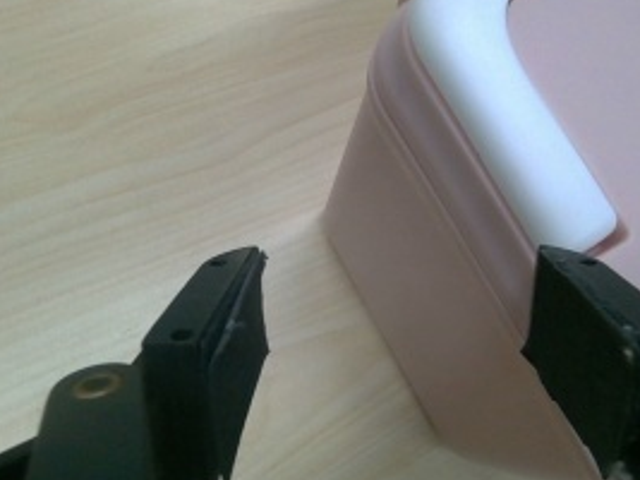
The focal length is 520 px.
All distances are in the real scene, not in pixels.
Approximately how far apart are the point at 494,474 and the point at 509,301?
15.3cm

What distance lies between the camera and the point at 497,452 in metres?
0.19

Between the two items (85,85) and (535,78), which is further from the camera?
(85,85)

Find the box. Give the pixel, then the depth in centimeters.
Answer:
(511,262), 12.4 centimeters

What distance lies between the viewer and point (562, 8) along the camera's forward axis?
130mm

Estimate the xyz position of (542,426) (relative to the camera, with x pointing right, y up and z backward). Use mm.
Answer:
(65, -54, -147)

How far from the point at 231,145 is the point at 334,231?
0.242 feet

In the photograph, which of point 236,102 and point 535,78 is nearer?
point 535,78

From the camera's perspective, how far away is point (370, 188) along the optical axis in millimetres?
182

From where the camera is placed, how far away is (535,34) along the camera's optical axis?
0.13 m

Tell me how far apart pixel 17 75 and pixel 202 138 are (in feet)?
0.31

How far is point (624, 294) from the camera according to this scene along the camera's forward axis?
0.08 meters

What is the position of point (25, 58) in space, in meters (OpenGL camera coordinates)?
(-0.147, 0.091, -0.270)

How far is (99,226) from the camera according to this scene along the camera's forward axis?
250 mm

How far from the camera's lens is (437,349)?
19.6 centimetres

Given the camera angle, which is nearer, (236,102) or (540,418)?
(540,418)

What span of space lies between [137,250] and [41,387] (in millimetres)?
70

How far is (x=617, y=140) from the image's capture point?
123 millimetres
